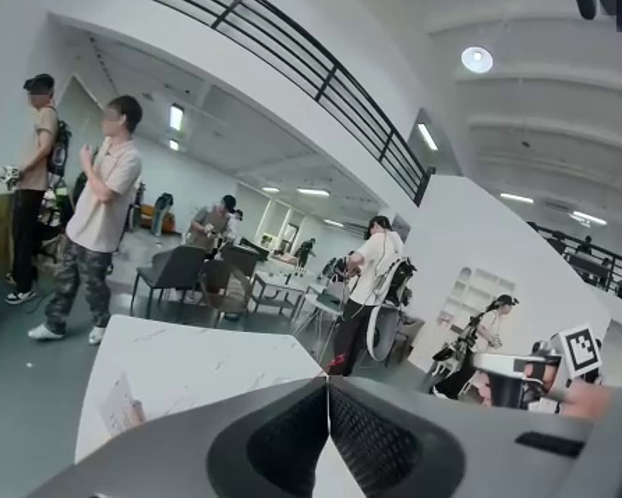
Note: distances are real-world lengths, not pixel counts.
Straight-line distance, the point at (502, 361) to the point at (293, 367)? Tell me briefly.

2.1 feet or so.

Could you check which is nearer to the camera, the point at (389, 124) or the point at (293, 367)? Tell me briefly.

The point at (293, 367), it seems.

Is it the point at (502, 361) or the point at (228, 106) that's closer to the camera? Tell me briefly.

The point at (502, 361) is the nearer one.

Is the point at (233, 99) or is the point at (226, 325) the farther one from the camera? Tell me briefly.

Probably the point at (233, 99).

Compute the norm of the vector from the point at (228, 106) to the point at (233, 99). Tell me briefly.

Estimated: 0.9 feet.

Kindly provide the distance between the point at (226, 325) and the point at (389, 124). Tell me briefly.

I get 13.3 feet.

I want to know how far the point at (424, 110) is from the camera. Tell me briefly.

About 13.6 feet.

